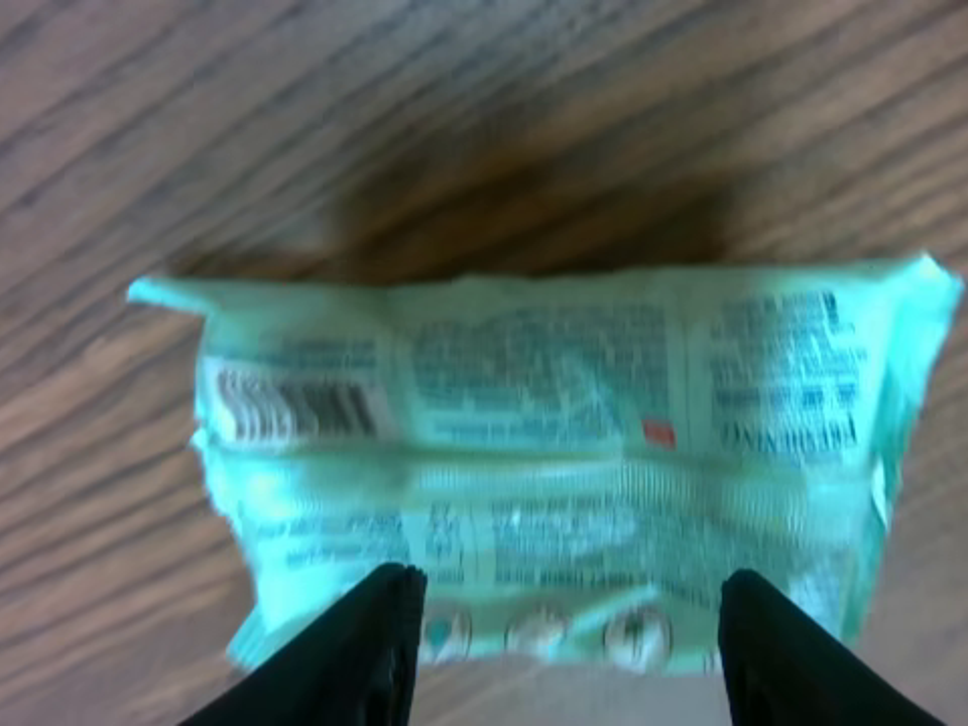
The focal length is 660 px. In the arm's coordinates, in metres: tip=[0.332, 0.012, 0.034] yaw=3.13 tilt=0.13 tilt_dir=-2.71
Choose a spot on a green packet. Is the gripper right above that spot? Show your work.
Green packet: at (573, 440)
Spot straight below the gripper: (558, 507)
Gap right in the picture ≈ 0.003 m
Gap up in the picture ≈ 0.013 m
Picture right, in the arm's axes = (cos(yaw), sin(yaw)) = (cos(3.13), sin(3.13)) = (-1.000, 0.012)
Picture up, in the arm's axes = (-sin(yaw), cos(yaw)) = (-0.012, -1.000)
Move = gap right * picture right + gap up * picture up = 0.003 * (-1.000, 0.012) + 0.013 * (-0.012, -1.000) = (-0.003, -0.013) m
Goal = tip + move = (0.332, 0.012) + (-0.003, -0.013) = (0.329, -0.001) m
Distance to move = sqrt((-0.003)^2 + (-0.013)^2) = 0.013 m
Lined up (within 0.02 m)? 0.013 < 0.02, so yes
